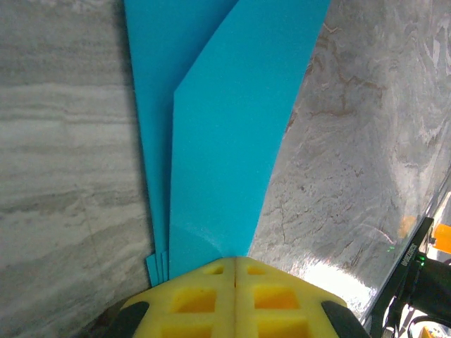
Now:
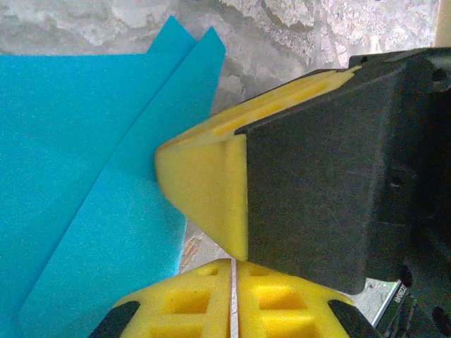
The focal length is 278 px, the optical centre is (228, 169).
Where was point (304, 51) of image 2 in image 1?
out of view
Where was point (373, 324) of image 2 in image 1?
[385, 282]
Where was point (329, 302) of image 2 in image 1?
on the gripper
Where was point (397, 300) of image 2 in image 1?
[405, 263]
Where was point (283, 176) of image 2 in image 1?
out of view
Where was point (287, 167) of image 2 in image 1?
out of view
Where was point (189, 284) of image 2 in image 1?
moved
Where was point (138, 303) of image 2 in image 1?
on the gripper
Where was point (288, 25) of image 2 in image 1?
out of view
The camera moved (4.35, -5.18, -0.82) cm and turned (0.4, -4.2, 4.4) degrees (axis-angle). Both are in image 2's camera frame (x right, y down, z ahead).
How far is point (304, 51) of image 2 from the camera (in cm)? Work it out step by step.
Match in image 1: out of view, so can't triangulate
Estimated depth ≈ 14.2 cm
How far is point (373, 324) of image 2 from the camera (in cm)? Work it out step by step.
Match in image 1: (385, 282)
Lens distortion: small
Corrected for the turn = (385, 282) rotated by (-0.4, 4.2, -4.4) degrees = (422, 276)
Shift in x = 422 - 373 = 49 px
Pixels from centre = 422 - 228 = 194 px
Depth = (focal length × move right - pixels from centre × move ahead) / shift = (278 × 4.35 - 194 × (-0.82)) / 49 = (1209.3 - (-159.08)) / 49 = 1368.38 / 49 = 27.9 cm
